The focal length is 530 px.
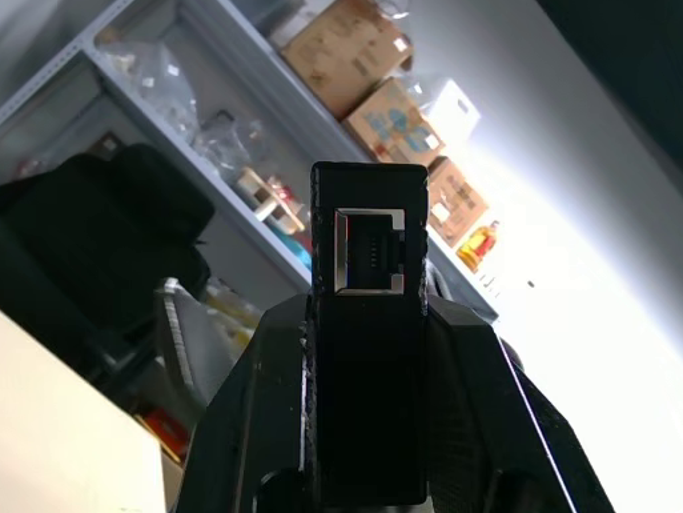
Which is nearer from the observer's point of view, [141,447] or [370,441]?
[370,441]

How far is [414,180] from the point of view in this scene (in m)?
0.095

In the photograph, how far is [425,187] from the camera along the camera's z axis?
3.75 inches

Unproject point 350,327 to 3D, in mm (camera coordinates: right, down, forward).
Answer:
(2, 12, 91)

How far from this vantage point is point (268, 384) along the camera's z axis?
69mm

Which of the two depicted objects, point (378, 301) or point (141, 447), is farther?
point (141, 447)

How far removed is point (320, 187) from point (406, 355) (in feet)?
0.107

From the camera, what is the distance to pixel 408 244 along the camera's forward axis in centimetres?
9.2

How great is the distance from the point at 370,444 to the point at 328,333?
0.020m

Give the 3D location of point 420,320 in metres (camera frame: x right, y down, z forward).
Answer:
(0.013, 0.011, 0.090)

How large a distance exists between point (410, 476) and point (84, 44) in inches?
60.47

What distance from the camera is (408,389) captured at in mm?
90

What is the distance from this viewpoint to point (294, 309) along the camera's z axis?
91mm

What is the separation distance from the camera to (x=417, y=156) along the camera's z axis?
1.740 metres

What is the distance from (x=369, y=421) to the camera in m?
0.090

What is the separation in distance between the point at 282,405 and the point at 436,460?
3.2 cm

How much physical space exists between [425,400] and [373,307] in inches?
0.71

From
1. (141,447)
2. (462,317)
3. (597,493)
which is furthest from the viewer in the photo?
(141,447)

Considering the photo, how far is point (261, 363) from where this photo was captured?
0.241 ft

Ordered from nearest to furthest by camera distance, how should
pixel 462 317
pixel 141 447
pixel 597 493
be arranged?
pixel 597 493
pixel 462 317
pixel 141 447

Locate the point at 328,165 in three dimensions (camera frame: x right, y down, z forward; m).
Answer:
(-0.002, -0.016, 0.093)
